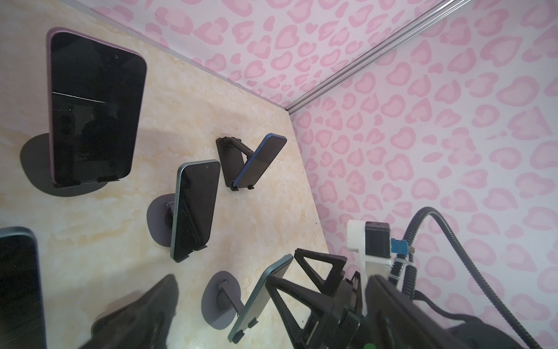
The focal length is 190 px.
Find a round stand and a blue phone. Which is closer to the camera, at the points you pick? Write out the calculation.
Round stand: at (41, 179), depth ≈ 23.1 cm
Blue phone: at (272, 144), depth ≈ 40.1 cm
Depths: 23.1 < 40.1
Closer to the camera: round stand
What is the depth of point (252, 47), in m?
0.53
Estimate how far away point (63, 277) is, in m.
0.22
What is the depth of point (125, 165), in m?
0.25
